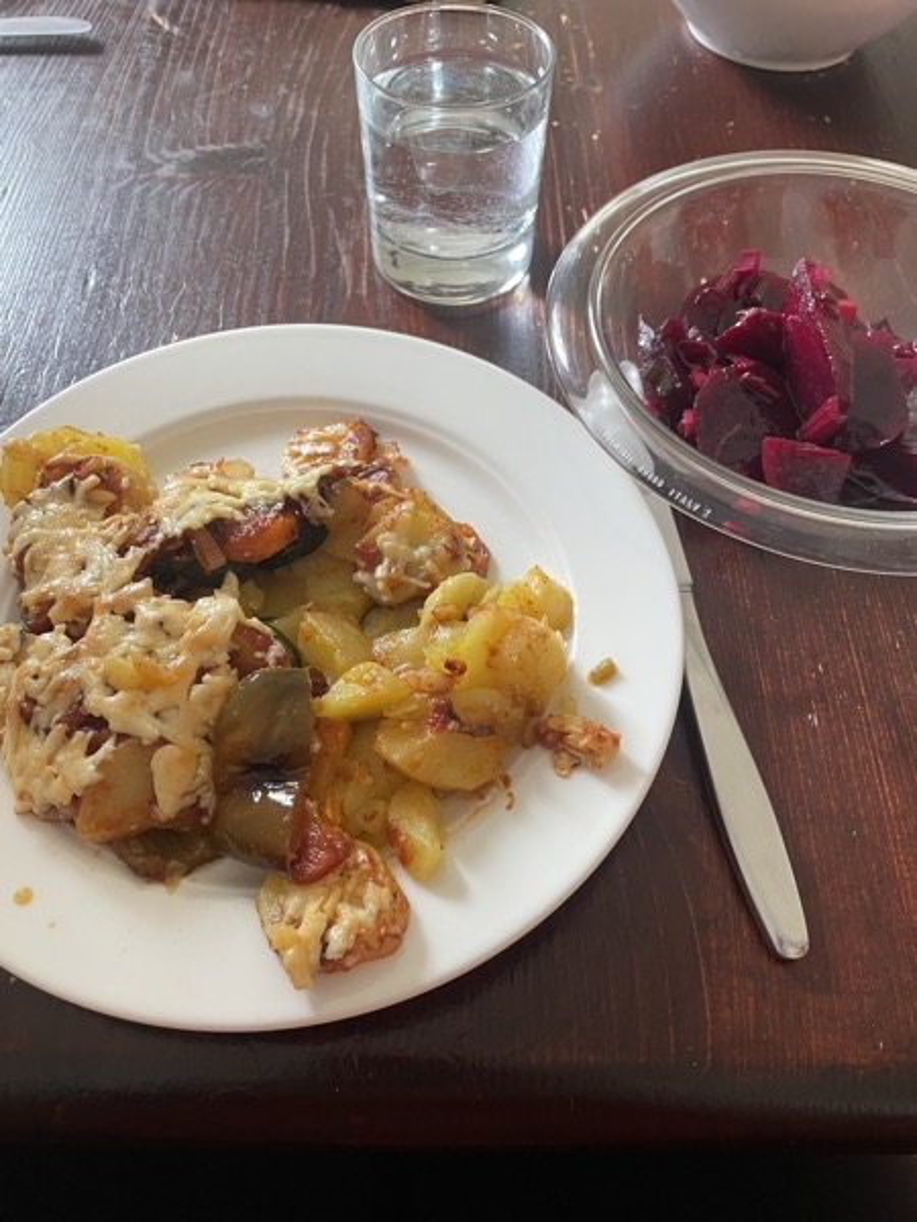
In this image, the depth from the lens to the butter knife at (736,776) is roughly 548 millimetres.
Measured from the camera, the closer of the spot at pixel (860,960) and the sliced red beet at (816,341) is the spot at pixel (860,960).
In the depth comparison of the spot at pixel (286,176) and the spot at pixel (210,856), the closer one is the spot at pixel (210,856).
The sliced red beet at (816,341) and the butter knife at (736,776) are 190 millimetres apart.
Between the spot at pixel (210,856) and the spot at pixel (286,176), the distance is 419 millimetres.
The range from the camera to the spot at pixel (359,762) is 536 millimetres.
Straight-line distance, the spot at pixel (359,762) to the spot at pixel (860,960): 185 millimetres.
